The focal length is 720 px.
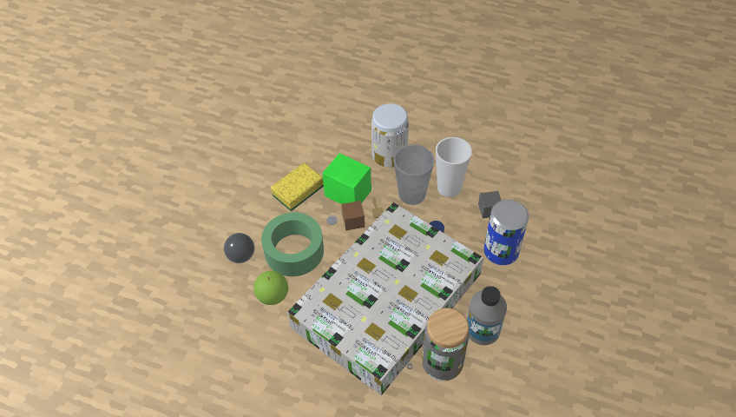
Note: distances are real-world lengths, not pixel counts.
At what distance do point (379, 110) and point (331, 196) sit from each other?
19.5 cm

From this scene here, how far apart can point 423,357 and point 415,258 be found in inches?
7.12

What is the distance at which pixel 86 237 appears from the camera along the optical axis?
54.85 inches

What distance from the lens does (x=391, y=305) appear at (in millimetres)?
1226

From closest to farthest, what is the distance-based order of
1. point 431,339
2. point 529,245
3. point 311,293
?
point 431,339 → point 311,293 → point 529,245

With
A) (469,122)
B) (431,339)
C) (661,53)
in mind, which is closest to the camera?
(431,339)

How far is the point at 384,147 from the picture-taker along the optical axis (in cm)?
143.2

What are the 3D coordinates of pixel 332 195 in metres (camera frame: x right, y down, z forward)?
(-0.070, -0.027, 1.423)

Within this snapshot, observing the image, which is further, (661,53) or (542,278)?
(661,53)

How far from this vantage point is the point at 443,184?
1.41 metres

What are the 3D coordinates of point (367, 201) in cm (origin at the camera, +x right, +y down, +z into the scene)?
(-0.1, -1.3, 143.4)

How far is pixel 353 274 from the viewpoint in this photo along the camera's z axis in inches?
49.81

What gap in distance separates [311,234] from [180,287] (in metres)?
0.26

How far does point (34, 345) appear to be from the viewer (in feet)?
4.12

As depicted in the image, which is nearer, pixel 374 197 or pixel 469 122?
pixel 374 197

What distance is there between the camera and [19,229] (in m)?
1.41

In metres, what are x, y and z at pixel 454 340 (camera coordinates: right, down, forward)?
(0.132, 0.201, 1.101)

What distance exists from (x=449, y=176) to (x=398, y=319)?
1.035 ft

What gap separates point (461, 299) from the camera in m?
1.30

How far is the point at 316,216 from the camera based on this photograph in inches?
55.66

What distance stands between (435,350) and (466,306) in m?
0.19

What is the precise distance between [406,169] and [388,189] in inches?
2.34

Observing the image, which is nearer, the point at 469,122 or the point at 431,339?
the point at 431,339
